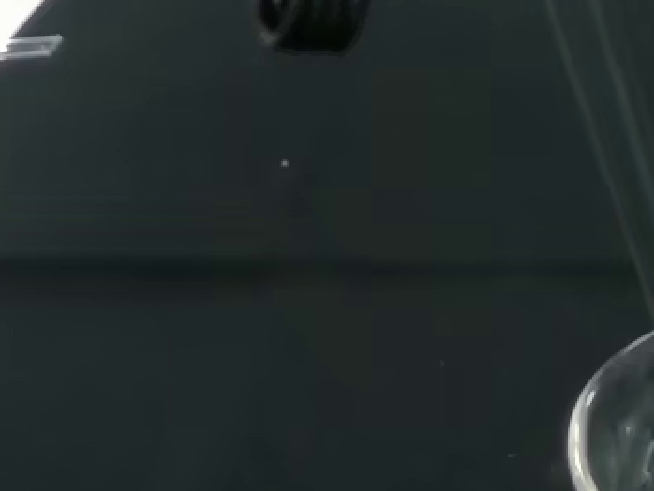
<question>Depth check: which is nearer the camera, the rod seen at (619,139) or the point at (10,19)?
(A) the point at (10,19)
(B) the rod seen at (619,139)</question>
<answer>(B)</answer>
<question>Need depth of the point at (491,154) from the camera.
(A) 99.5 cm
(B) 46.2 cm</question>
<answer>(B)</answer>
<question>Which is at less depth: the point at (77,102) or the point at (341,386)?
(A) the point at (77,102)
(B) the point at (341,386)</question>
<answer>(B)</answer>
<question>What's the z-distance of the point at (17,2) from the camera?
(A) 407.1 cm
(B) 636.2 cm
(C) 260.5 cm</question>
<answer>(C)</answer>
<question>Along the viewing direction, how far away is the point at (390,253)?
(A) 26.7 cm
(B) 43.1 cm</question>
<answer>(B)</answer>
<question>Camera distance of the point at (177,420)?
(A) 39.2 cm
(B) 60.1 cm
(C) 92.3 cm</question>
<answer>(A)</answer>
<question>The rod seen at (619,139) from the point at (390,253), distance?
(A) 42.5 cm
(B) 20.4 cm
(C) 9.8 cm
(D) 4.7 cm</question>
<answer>(C)</answer>
